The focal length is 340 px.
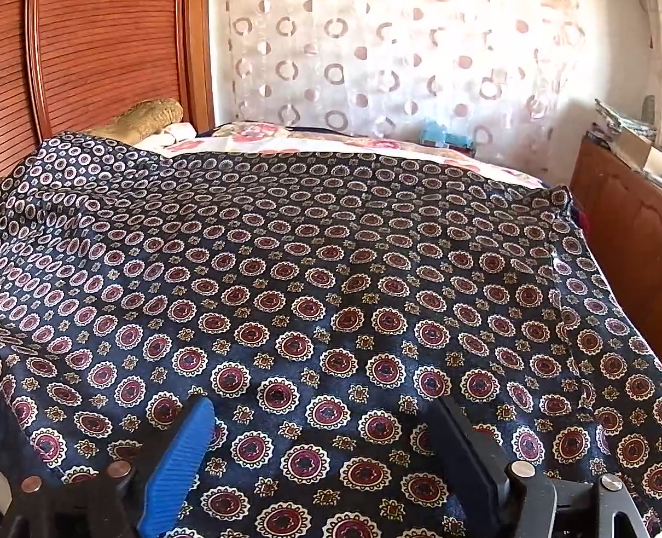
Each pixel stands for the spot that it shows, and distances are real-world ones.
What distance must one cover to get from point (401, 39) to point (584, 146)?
1230 mm

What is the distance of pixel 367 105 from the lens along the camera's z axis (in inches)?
75.59

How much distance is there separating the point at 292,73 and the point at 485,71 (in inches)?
45.20

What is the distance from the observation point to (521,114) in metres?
1.65

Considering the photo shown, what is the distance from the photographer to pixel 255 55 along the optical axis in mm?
1881

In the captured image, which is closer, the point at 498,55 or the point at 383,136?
the point at 498,55

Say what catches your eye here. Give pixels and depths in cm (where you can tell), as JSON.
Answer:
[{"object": "navy garment", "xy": [323, 291]}, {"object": "sheer curtain", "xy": [405, 51], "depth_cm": 167.7}]

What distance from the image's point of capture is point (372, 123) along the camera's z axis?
6.478 ft

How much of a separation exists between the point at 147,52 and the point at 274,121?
1197mm

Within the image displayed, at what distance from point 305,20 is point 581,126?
1762 millimetres

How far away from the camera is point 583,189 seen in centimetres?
153.3

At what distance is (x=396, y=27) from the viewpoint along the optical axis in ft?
5.27

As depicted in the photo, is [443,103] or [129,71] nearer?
[129,71]

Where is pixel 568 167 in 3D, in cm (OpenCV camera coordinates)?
(146.0, -68.2, 170.1)

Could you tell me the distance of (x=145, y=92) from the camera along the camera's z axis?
1.04 metres

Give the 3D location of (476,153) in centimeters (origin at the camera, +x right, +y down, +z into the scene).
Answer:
(86.9, -72.0, 187.2)

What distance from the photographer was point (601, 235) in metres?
1.30
